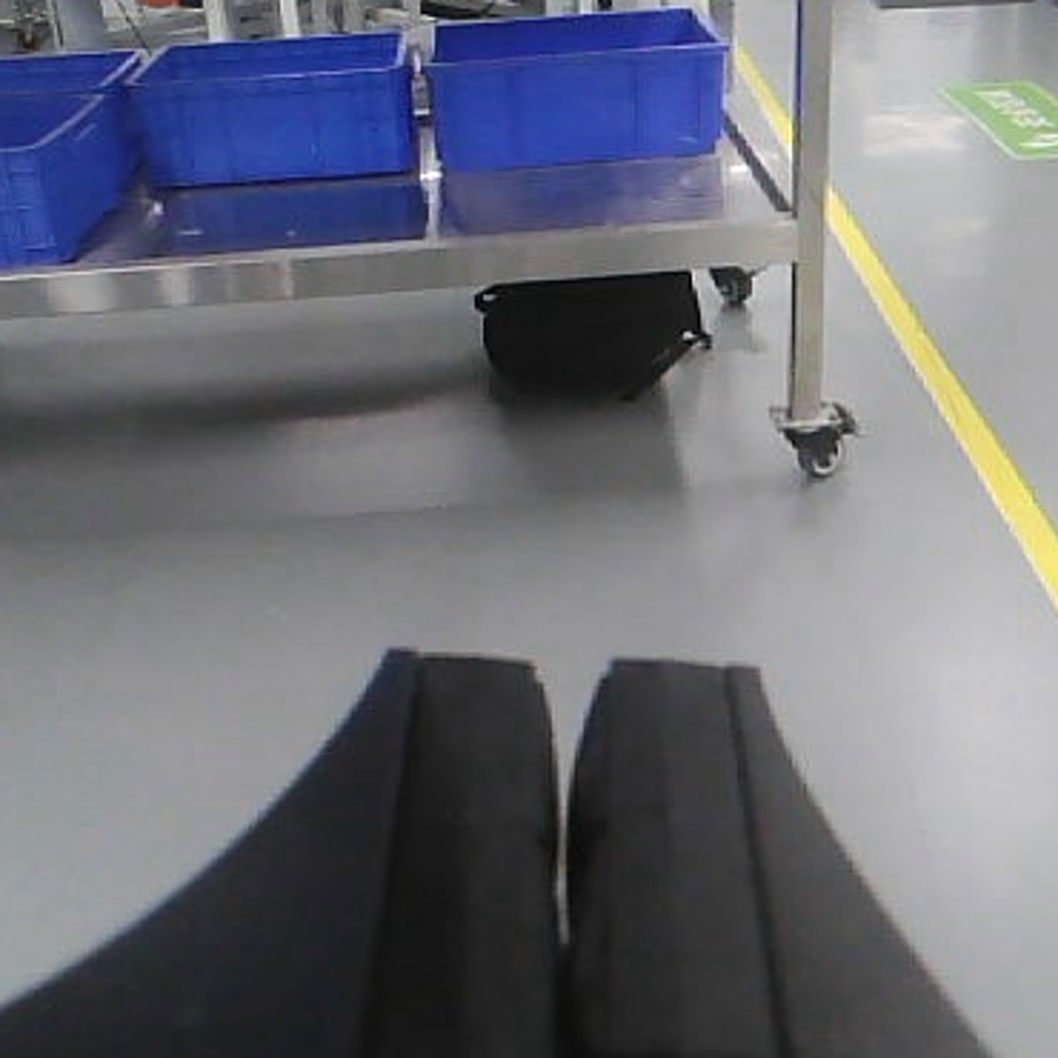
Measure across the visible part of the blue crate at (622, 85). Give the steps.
True size ≈ 43.7 cm
Opposite edges: (432, 99), (725, 78)
Size in pixels = √((725 - 432)² + (99 - 78)²) = 294 px
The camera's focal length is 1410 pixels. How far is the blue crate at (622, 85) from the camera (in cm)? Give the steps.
Distance from the camera = focal length × true size / size in pixels = 1410 × 43.7 / 294 = 209.6 cm
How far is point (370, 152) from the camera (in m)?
2.13
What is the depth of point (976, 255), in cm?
272.7
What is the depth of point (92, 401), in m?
2.34
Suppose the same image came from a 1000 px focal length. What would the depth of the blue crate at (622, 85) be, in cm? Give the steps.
Distance from the camera = focal length × true size / size in pixels = 1000 × 43.7 / 294 = 148.6 cm
